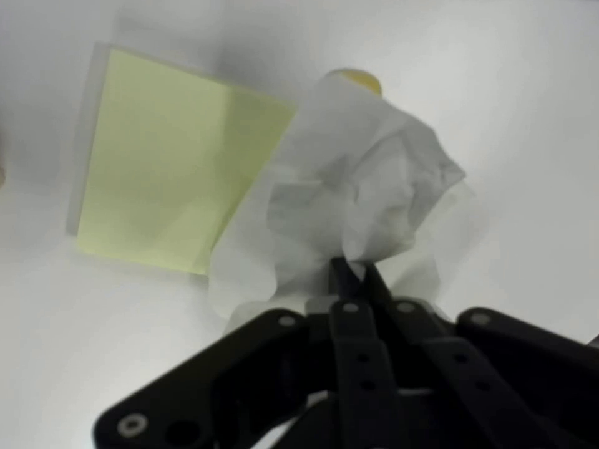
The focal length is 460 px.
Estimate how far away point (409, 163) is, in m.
0.15
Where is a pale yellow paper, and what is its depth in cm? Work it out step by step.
Position in the image: (190, 130)
Endpoints: (145, 263), (203, 77)
Size in pixels = √((203 - 145)² + (263 - 77)²) = 195 px
Real size ≈ 7.7 cm
Distance = focal length × real size / size in pixels = 460 × 7.7 / 195 = 18.2 cm
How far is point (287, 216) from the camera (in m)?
0.15
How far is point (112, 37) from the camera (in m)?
0.15
